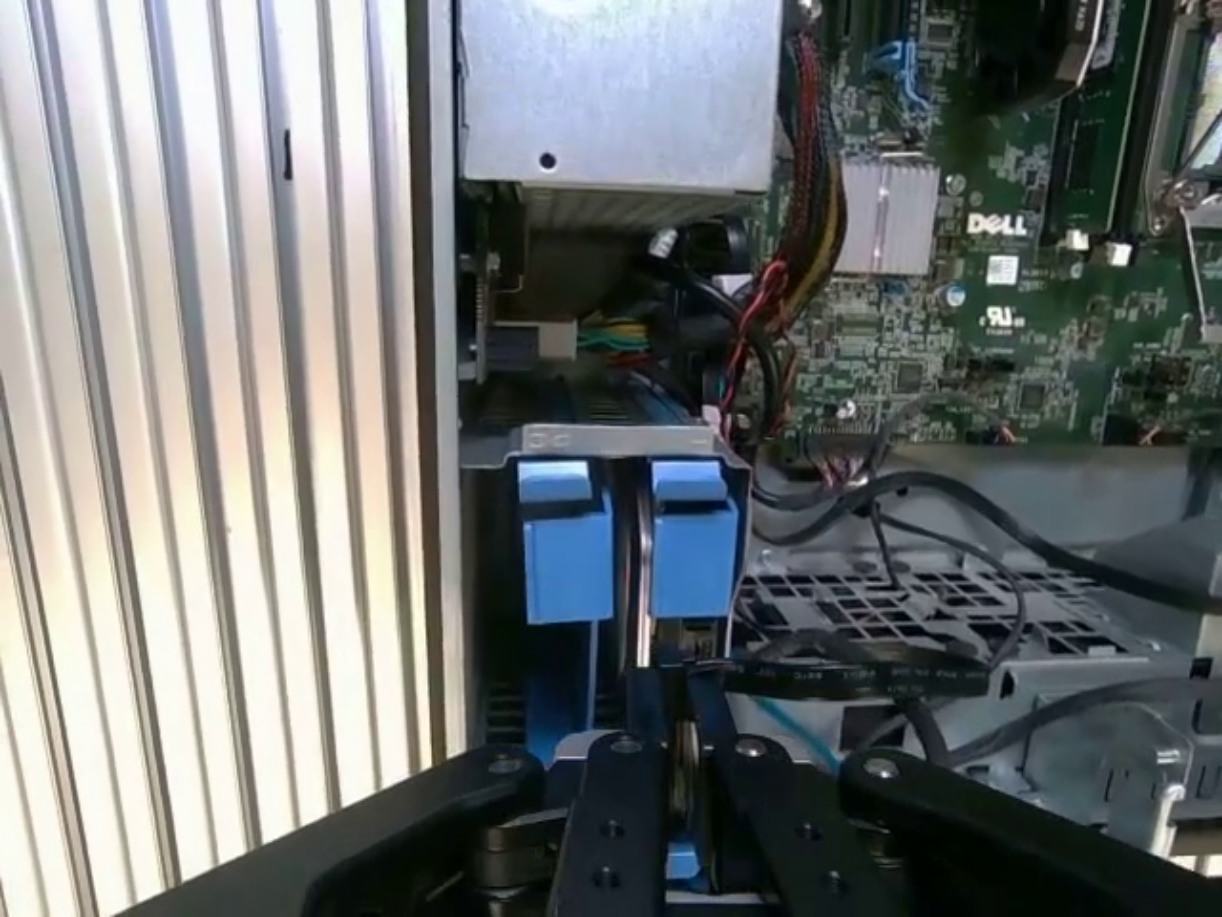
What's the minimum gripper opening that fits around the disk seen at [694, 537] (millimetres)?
22 mm
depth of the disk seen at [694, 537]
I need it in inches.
7.1 in
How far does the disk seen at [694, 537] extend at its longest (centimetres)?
3.9 cm
